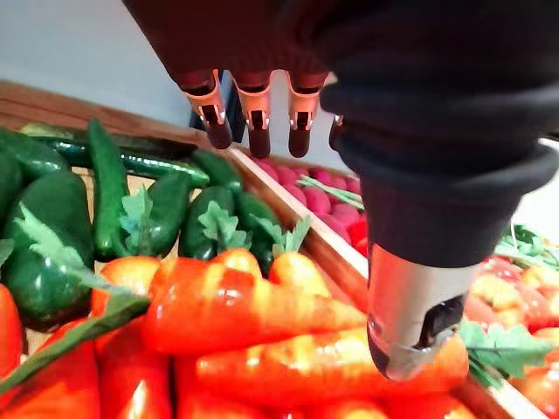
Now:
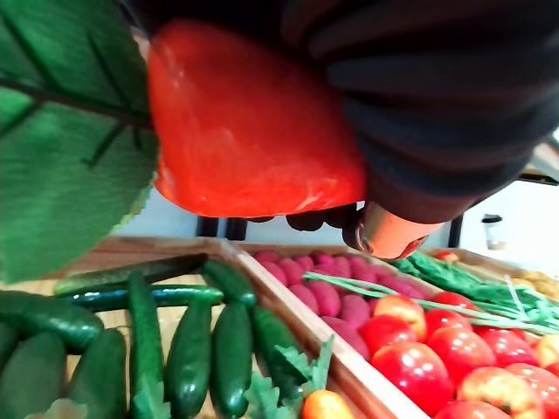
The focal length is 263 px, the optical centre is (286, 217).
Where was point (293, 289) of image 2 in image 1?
[284, 186]
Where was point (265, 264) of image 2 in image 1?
[260, 164]
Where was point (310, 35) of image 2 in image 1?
on the gripper
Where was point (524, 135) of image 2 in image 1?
on the gripper
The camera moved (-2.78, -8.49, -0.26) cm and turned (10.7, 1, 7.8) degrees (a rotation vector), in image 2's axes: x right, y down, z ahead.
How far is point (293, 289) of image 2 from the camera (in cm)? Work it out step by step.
In image 1: (284, 186)
Lens distortion: small
Without the rotation = (284, 186) rotated by (-10.7, -1, -7.8) degrees = (279, 236)
Shift in y = 236 - 289 = -53 px
Pixels from centre = 236 - 217 = 19 px
Depth = (focal length · move down - pixels from centre · move ahead) / shift = (263 · (-8.49) - 19 · (-0.26)) / (-53) = (-2232.87 - (-4.94)) / (-53) = -2227.93 / (-53) = 42.0 cm
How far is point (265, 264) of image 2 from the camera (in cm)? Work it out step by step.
In image 1: (260, 164)
Lens distortion: small
Without the rotation = (260, 164) rotated by (-10.7, -1, -7.8) degrees = (252, 218)
Shift in y = 218 - 264 = -46 px
Pixels from centre = 218 - 217 = 1 px
Depth = (focal length · move down - pixels from centre · move ahead) / shift = (263 · (-8.49) - 1 · (-0.26)) / (-46) = (-2232.87 - (-0.26)) / (-46) = -2232.61 / (-46) = 48.5 cm
